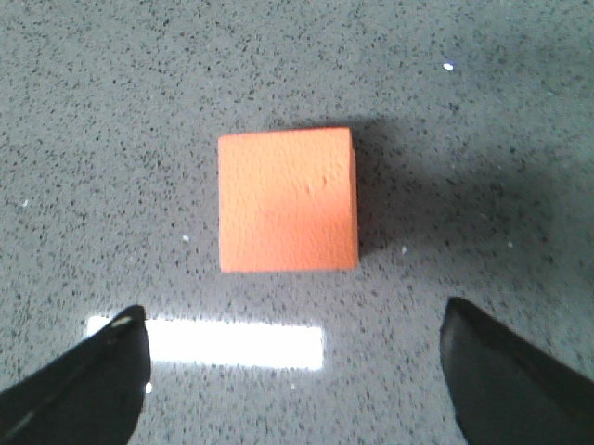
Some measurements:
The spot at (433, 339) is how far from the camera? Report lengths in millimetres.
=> 246 millimetres
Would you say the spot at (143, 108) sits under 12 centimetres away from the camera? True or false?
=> false
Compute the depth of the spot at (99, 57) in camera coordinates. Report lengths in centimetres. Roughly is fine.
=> 28 centimetres
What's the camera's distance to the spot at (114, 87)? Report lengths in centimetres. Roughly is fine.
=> 28 centimetres
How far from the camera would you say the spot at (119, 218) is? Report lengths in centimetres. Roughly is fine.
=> 28 centimetres
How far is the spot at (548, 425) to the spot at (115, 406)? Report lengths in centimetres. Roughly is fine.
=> 8 centimetres
